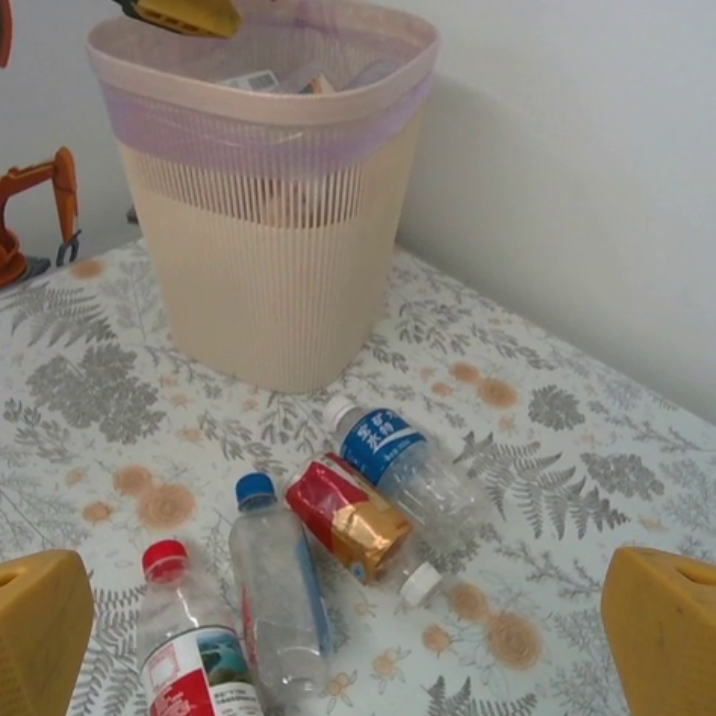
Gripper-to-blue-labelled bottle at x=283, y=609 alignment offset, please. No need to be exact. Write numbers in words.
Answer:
Two inches left, ten inches down.
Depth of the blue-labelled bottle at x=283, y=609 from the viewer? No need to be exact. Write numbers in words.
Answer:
Fifteen inches.
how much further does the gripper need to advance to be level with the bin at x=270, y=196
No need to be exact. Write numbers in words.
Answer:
Fifteen inches.
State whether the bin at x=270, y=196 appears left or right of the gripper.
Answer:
Left.
